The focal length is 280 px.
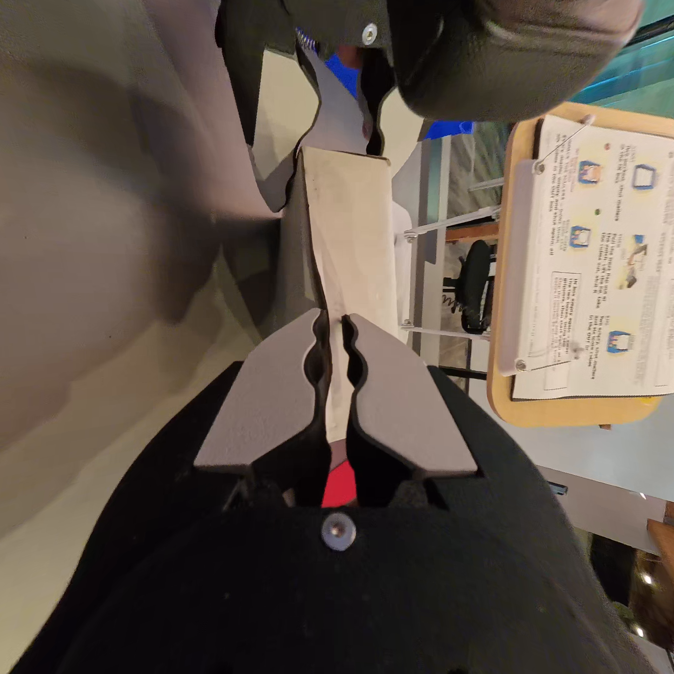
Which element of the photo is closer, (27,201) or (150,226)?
(27,201)

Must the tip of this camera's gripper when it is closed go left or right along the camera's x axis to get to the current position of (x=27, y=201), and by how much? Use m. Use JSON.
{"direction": "left", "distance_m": 0.137}

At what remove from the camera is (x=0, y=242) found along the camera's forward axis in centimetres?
11.9

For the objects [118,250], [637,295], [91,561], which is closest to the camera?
[91,561]

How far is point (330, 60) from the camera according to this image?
27.2cm

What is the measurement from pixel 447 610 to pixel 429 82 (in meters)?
0.089

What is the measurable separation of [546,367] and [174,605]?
0.358 meters

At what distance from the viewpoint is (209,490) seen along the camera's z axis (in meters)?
0.059

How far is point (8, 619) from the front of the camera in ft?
0.421

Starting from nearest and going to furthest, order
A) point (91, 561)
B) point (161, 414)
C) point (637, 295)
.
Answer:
point (91, 561)
point (161, 414)
point (637, 295)

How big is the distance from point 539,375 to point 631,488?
500.8cm

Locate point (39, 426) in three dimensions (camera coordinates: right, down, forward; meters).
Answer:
(-0.140, 0.042, 0.133)

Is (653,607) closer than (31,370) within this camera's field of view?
No

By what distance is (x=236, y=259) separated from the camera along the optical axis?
0.695 feet

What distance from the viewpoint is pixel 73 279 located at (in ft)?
0.454

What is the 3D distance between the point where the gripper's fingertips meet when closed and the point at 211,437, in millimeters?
88

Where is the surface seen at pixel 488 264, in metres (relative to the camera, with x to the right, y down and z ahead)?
(1.057, -0.504, 1.977)

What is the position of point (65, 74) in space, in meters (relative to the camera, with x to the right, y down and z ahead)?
(-0.126, -0.122, 0.131)

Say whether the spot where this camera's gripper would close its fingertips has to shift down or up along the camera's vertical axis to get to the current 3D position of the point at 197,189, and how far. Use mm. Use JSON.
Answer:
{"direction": "up", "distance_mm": 86}

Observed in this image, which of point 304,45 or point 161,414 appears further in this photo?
point 304,45

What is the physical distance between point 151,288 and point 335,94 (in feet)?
0.901

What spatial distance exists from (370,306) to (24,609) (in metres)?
0.219

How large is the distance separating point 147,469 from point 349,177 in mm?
152

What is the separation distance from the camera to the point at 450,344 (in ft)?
11.797

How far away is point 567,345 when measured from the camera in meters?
0.312

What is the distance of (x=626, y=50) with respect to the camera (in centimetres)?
380.1

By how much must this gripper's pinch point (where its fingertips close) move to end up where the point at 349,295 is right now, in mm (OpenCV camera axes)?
(6, -11, 5)
